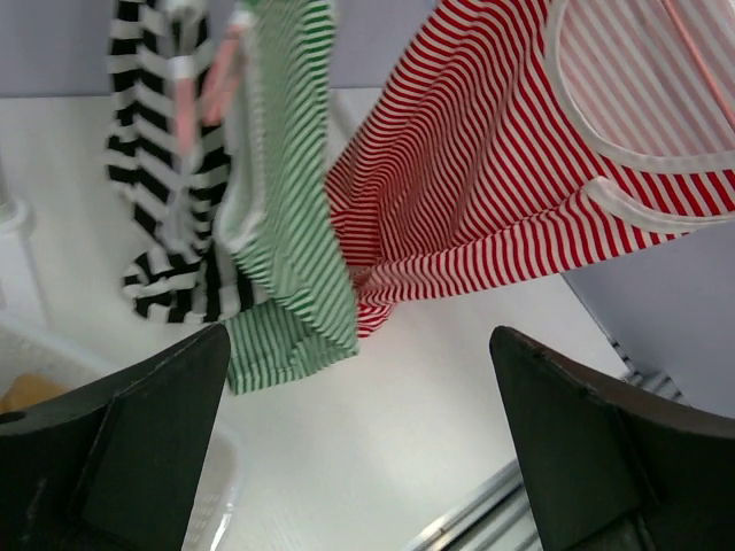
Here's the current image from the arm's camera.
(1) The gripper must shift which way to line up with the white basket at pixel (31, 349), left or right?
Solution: Left
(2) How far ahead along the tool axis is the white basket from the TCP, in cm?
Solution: Approx. 10.6 cm
